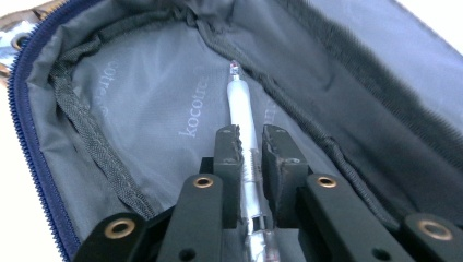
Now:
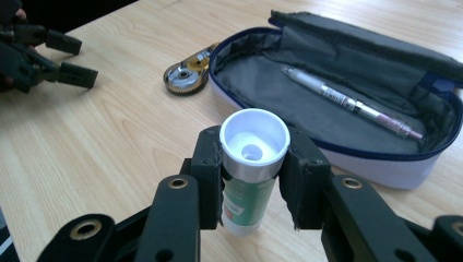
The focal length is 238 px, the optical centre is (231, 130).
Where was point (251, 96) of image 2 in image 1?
[124, 135]
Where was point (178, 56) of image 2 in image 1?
out of view
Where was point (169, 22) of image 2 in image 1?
out of view
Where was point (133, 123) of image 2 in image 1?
out of view
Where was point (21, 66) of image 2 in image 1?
moved
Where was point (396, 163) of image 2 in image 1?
out of view
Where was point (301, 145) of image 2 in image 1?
on the gripper
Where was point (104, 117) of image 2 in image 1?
out of view
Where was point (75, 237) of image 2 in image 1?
on the gripper
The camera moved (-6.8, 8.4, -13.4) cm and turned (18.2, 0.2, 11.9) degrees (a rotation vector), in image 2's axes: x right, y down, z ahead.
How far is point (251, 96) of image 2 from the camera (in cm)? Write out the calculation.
Match in image 1: (124, 135)
Lens distortion: small
With the camera's turn undone = (124, 135) rotated by (-18.2, -0.2, -11.9) degrees = (127, 238)
Parallax in y = 238 - 96 = 142 px
Pixels from centre = 238 - 130 = 108 px
Depth = (focal length × move down - pixels from centre × move ahead) / parallax = (238 × 8.4 - 108 × (-13.4)) / 142 = (1999.2 - (-1447.2)) / 142 = 3446.4 / 142 = 24.3 cm
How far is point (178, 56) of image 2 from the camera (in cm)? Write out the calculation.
Match in image 1: out of view, so can't triangulate
Estimated depth ≈ 32.6 cm
